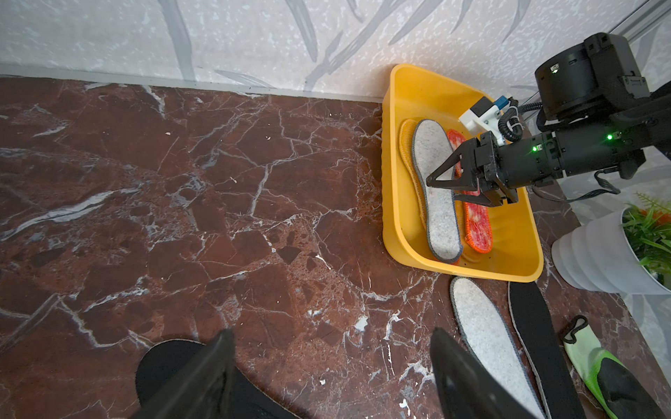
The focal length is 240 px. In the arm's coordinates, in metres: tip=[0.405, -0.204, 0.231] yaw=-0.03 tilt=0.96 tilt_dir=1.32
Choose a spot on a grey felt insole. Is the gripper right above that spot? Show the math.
Grey felt insole: pixel (441, 224)
Where the gripper would land: (281, 336)
Gap right in the image ≈ 0.232 m
Gap up in the image ≈ 0.146 m
Image right, in the arm's axes = (cos(yaw), sin(yaw)) = (cos(-0.03), sin(-0.03)) = (1.000, -0.030)
Image up, in the arm's axes = (-sin(yaw), cos(yaw)) = (0.030, 1.000)
Move = gap right × image right + gap up × image up = 0.232 × (1.000, -0.030) + 0.146 × (0.030, 1.000) = (0.236, 0.139) m
New position = tip + move = (0.405, -0.204) + (0.236, 0.139) = (0.641, -0.065) m
Distance to move = √(0.236² + 0.139²) = 0.274 m
Lined up (within 0.02 m)? 0.274 ≥ 0.02, so no
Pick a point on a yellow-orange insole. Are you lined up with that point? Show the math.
Yellow-orange insole: pixel (407, 141)
Where the gripper would land: (281, 336)
Gap right in the image ≈ 0.190 m
Gap up in the image ≈ 0.289 m
Image right, in the arm's axes = (cos(yaw), sin(yaw)) = (cos(-0.03), sin(-0.03)) = (1.000, -0.030)
Image up, in the arm's axes = (-sin(yaw), cos(yaw)) = (0.030, 1.000)
Move = gap right × image right + gap up × image up = 0.190 × (1.000, -0.030) + 0.289 × (0.030, 1.000) = (0.199, 0.283) m
New position = tip + move = (0.405, -0.204) + (0.199, 0.283) = (0.604, 0.079) m
Distance to move = √(0.199² + 0.283²) = 0.346 m
Lined up (within 0.02 m)? 0.346 ≥ 0.02, so no
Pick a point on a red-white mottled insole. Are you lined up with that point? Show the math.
Red-white mottled insole: pixel (480, 228)
Where the gripper would land: (281, 336)
Gap right in the image ≈ 0.315 m
Gap up in the image ≈ 0.151 m
Image right, in the arm's axes = (cos(yaw), sin(yaw)) = (cos(-0.03), sin(-0.03)) = (1.000, -0.030)
Image up, in the arm's axes = (-sin(yaw), cos(yaw)) = (0.030, 1.000)
Move = gap right × image right + gap up × image up = 0.315 × (1.000, -0.030) + 0.151 × (0.030, 1.000) = (0.320, 0.142) m
New position = tip + move = (0.405, -0.204) + (0.320, 0.142) = (0.725, -0.062) m
Distance to move = √(0.320² + 0.142²) = 0.350 m
Lined up (within 0.02 m)? 0.350 ≥ 0.02, so no
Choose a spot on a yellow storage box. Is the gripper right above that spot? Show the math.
Yellow storage box: pixel (516, 254)
Where the gripper would land: (281, 336)
Gap right in the image ≈ 0.360 m
Gap up in the image ≈ 0.109 m
Image right, in the arm's axes = (cos(yaw), sin(yaw)) = (cos(-0.03), sin(-0.03)) = (1.000, -0.030)
Image up, in the arm's axes = (-sin(yaw), cos(yaw)) = (0.030, 1.000)
Move = gap right × image right + gap up × image up = 0.360 × (1.000, -0.030) + 0.109 × (0.030, 1.000) = (0.363, 0.098) m
New position = tip + move = (0.405, -0.204) + (0.363, 0.098) = (0.768, -0.106) m
Distance to move = √(0.363² + 0.098²) = 0.376 m
Lined up (within 0.02 m)? 0.376 ≥ 0.02, so no
